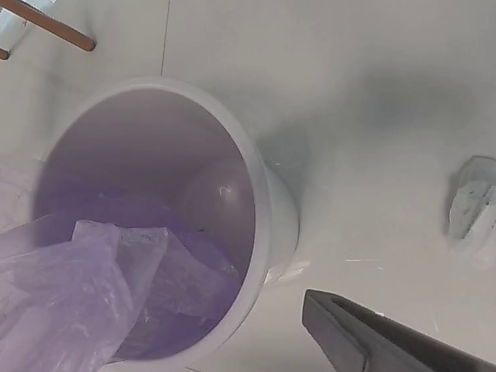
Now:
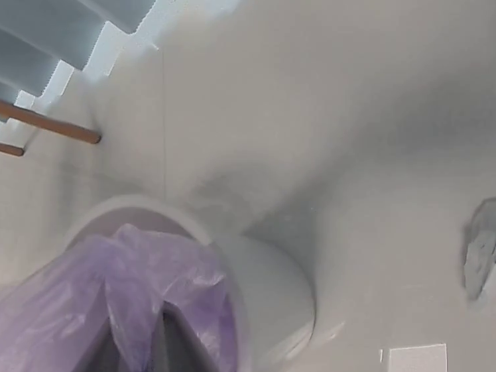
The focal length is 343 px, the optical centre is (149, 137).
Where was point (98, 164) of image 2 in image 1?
[87, 75]
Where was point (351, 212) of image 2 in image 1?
[344, 146]
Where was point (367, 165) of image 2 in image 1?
[366, 104]
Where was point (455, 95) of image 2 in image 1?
[461, 55]
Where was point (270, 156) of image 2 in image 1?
[271, 82]
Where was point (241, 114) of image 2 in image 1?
[247, 37]
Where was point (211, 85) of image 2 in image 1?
[220, 5]
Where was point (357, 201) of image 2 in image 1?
[352, 136]
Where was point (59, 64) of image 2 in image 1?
out of view
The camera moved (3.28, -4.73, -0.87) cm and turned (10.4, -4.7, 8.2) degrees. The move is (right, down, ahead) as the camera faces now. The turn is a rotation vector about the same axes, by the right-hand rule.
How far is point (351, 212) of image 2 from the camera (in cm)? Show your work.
Match in image 1: (344, 146)
Lens distortion: too large to triangulate
Depth by eye: about 37.0 cm
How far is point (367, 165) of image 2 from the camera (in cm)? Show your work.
Match in image 1: (366, 104)
Lens distortion: too large to triangulate
Depth by eye: about 37.1 cm
